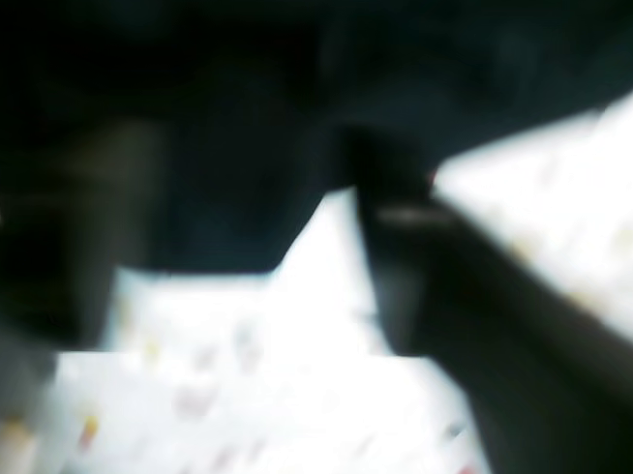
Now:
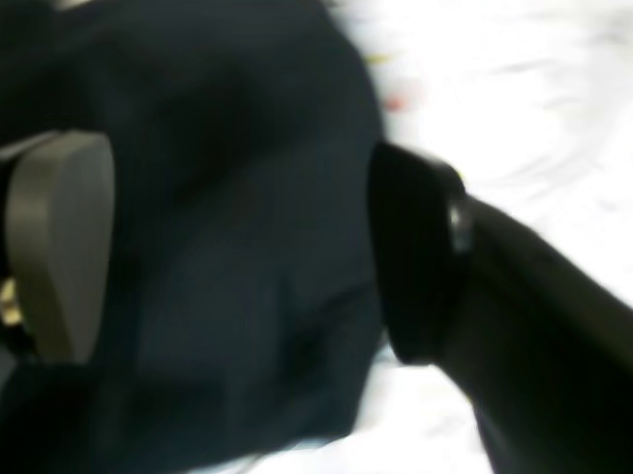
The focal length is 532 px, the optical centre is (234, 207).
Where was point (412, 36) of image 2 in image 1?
out of view
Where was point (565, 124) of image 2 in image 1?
out of view
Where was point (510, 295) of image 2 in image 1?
on the gripper
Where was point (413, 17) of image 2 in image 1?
out of view
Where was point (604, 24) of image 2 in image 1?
out of view
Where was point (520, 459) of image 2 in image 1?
on the gripper
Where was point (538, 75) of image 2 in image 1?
out of view
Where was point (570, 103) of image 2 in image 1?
out of view
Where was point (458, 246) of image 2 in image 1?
on the gripper
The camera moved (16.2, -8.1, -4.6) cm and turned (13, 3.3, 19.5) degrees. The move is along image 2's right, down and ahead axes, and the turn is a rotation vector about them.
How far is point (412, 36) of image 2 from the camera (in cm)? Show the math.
Same point in image 1: out of view, so can't triangulate
Depth by eye ≈ 27.6 cm
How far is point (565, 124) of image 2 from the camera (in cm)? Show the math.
Same point in image 1: out of view, so can't triangulate
Depth by eye ≈ 28.0 cm
